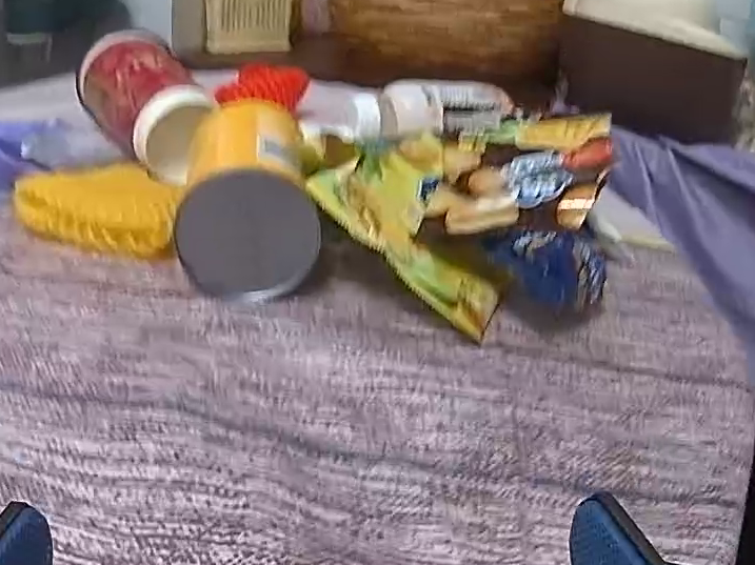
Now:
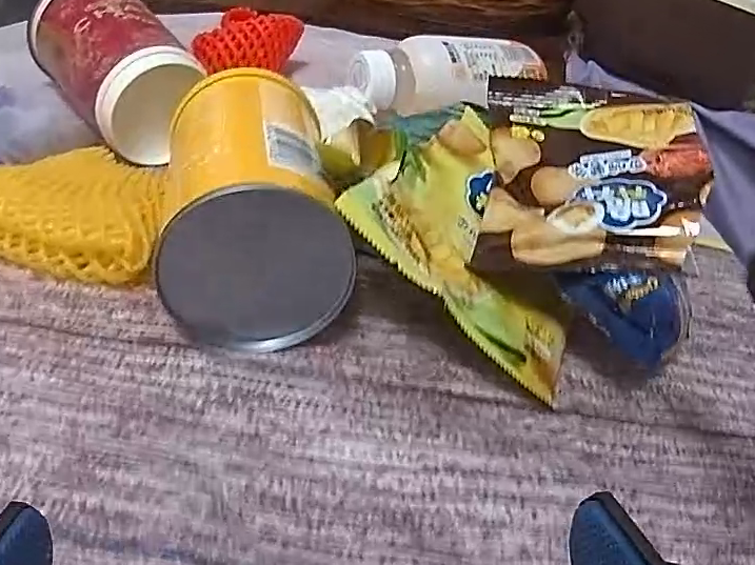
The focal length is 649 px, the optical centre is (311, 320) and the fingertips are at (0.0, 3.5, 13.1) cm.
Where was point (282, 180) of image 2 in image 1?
[265, 166]
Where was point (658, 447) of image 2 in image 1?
[571, 373]
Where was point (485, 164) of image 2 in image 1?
[436, 171]
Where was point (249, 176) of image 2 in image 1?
[240, 163]
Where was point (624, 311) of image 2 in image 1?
[530, 262]
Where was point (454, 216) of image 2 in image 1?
[404, 203]
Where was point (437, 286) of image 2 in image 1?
[382, 246]
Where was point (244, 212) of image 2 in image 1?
[236, 189]
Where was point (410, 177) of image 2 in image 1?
[367, 172]
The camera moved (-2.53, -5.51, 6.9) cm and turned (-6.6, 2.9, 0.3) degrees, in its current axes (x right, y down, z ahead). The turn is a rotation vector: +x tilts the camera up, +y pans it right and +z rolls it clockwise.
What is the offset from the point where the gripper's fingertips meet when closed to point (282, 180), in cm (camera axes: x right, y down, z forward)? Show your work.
Same point in image 1: (265, 166)
Lens distortion: small
With the camera's turn undone = (265, 166) rotated by (6.6, -2.9, -0.3) degrees = (229, 84)
Shift in y = 84 - 180 = -96 px
Pixels from centre = 84 - 320 = -236 px
Depth = (focal length * move down - pixels from centre * move ahead) / shift = (649 * (-5.51) - (-236) * 6.9) / (-96) = (-3575.99 - (-1628.4)) / (-96) = -1947.59 / (-96) = 20.3 cm
Right of the camera = (x - centre x) * depth / focal length = (282 - 311) * 20.3 / 649 = -0.9 cm
Down from the camera = (y - centre y) * depth / focal length = (180 - 320) * 20.3 / 649 = -4.4 cm
Offset = (right, down, depth) - fingertips = (-0.9, -4.4, 20.3) - (0.0, 3.5, 13.1) = (-0.9, -7.9, 7.2) cm
Between the fingers? no
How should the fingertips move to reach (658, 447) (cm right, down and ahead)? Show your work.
Same point in image 1: (571, 373)
Lens distortion: too large to triangulate
Estimated depth ~ 21.0 cm
Right of the camera ~ 12.7 cm
Down from the camera ~ 4.7 cm
Offset = (right, down, depth) - fingertips = (12.7, 4.7, 21.0) - (0.0, 3.5, 13.1) = (12.7, 1.2, 7.9) cm
Between the fingers? no
